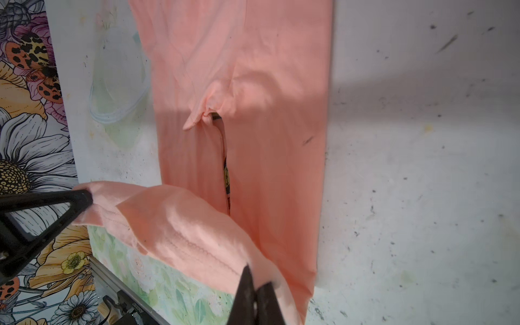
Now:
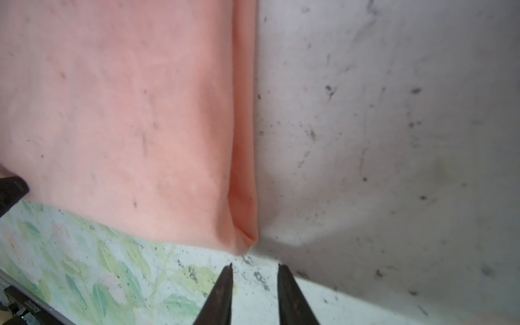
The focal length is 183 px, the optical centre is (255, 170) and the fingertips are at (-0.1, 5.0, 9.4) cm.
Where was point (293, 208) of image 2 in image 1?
[339, 278]
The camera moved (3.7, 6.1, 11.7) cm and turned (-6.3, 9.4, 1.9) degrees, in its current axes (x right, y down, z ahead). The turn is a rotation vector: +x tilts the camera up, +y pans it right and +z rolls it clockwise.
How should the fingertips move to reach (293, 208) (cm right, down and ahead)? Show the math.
In image 1: (339, 278)
Lens distortion: small, but non-square pixels can throw off triangulation
Estimated depth: about 9.0 cm
Right of the camera: about 1.9 cm
Down from the camera: about 1.7 cm
From the fingertips = (right, down, depth) - fingertips = (1.9, 1.7, 9.0) - (-0.1, 5.0, 9.4) = (2.0, -3.3, -0.4) cm
If I closed now, would that point be between the fingertips? no
